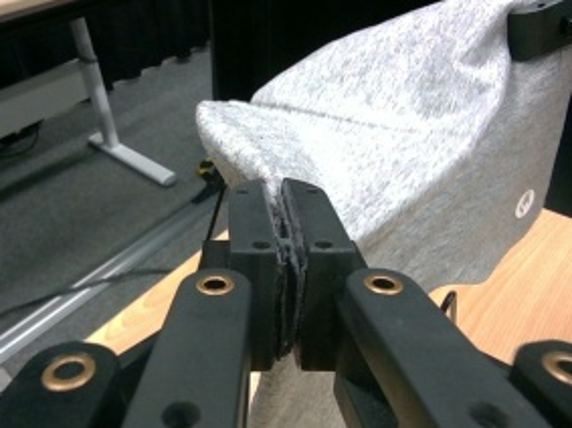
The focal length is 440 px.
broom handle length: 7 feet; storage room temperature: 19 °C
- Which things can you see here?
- A black gripper, grey fabric, a wooden tabletop, a metal table leg, cables and a grey floor.
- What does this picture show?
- It shows a black robot gripper in front of a grey piece of fabric hanging over a light wooden tabletop.
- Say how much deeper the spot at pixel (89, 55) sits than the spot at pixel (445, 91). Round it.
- Approximately 52 inches
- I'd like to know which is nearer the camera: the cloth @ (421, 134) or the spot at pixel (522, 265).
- The cloth @ (421, 134)
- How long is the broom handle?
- 7 feet
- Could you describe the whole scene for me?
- A black robot gripper with brass-coloured rings at its joints points toward a light grey piece of fabric that is draped over a wooden surface. Another dark device is at the fabric's upper right corner. In the background there is a grey carpeted floor, a metal table leg and dark curtain-like material.
